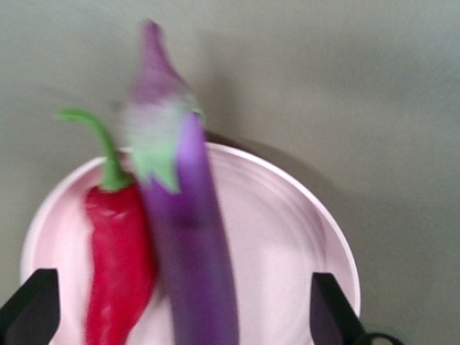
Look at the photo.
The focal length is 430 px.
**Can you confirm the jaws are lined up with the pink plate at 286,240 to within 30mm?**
no

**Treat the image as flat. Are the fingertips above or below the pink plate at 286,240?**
below

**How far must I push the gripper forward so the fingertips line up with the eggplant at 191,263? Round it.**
~0.05m

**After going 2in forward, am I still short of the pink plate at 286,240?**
yes

